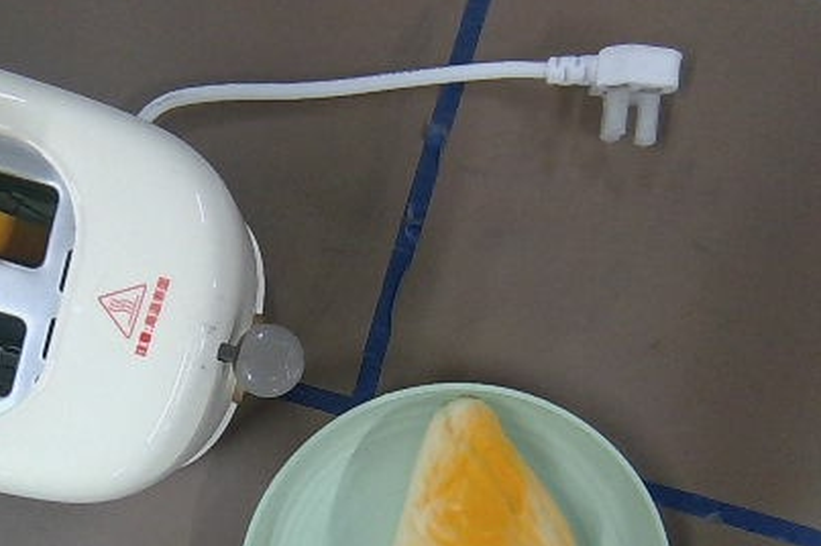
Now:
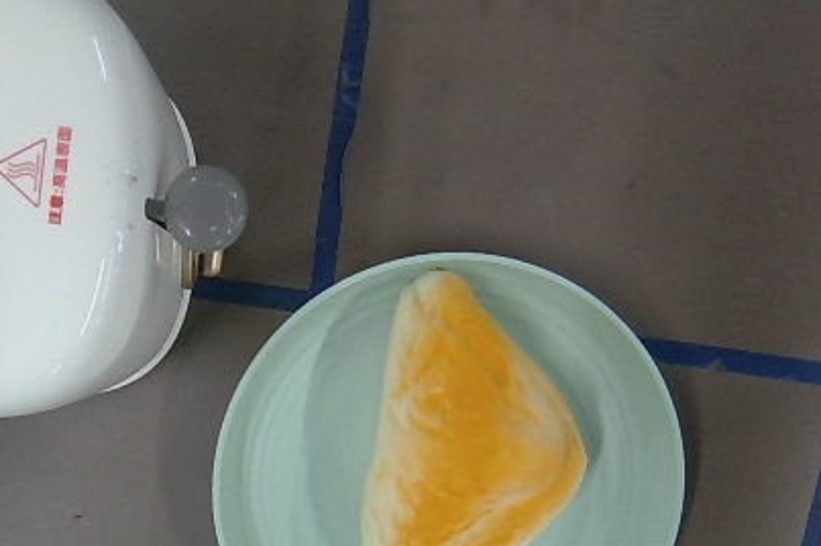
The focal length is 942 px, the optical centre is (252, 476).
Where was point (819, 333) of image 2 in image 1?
[813, 501]
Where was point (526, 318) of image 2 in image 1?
[545, 451]
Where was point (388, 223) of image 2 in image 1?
[430, 347]
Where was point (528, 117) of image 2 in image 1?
[570, 271]
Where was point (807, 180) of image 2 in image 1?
[817, 361]
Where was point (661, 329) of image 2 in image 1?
[667, 477]
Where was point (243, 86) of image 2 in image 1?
[317, 210]
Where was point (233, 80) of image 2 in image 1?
[309, 203]
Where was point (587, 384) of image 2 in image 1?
[594, 518]
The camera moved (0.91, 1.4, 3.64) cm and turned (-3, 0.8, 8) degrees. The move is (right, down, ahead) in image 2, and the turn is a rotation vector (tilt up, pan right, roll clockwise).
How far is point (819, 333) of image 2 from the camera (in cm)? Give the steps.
In image 1: (813, 501)
Lens distortion: small
Without the rotation = (813, 501) rotated by (3, -0.8, -8) degrees = (791, 375)
Disparity in y = 375 − 333 = 42 px
Pixels from centre = 375 − 476 = -101 px
Depth = (focal length × move down − pixels from centre × move ahead) ÷ disparity = (942 × 1.4 − (-101) × 3.64) ÷ 42 = (1318.8 − (-367.64)) ÷ 42 = 1686.44 ÷ 42 = 40.2 cm
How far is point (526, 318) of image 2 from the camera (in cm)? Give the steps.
In image 1: (545, 451)
Lens distortion: small
Without the rotation = (545, 451) rotated by (3, -0.8, -8) degrees = (522, 362)
Disparity in y = 362 − 318 = 44 px
Pixels from centre = 362 − 476 = -114 px
Depth = (focal length × move down − pixels from centre × move ahead) ÷ disparity = (942 × 1.4 − (-114) × 3.64) ÷ 44 = (1318.8 − (-414.96)) ÷ 44 = 1733.76 ÷ 44 = 39.4 cm
